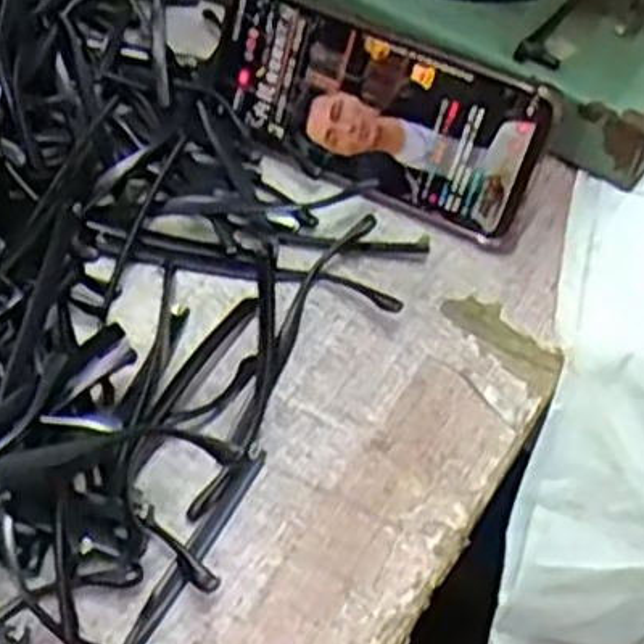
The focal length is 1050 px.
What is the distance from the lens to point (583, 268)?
491 millimetres

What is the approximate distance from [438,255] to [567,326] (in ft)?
0.224

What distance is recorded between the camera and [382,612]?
37.7 cm

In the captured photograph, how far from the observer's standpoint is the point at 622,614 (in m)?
0.467

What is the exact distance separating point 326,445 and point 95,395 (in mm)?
95

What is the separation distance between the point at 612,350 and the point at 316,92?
182mm

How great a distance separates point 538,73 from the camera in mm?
525

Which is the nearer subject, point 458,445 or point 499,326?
point 458,445

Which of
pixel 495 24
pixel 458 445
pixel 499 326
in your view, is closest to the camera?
pixel 458 445

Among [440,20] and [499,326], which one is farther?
[440,20]

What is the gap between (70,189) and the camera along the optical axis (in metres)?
0.465

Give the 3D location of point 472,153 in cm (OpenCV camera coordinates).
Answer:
(6.9, -7.7, 48.3)

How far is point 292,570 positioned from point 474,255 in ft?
0.613

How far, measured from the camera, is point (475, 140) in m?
0.480

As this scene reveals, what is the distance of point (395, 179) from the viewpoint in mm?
505

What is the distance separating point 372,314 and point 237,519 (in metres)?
0.119

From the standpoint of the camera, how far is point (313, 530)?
395 mm

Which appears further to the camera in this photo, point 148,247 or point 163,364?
point 148,247

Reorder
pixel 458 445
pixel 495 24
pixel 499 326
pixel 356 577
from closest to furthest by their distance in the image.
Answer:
pixel 356 577 → pixel 458 445 → pixel 499 326 → pixel 495 24

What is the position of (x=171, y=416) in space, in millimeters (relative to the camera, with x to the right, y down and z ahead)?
(-59, 37, 413)

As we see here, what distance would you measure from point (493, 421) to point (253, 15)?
8.67 inches

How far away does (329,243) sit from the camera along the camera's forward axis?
49.4 centimetres

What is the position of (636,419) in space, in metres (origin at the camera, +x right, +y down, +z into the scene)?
(0.139, 0.043, 0.468)
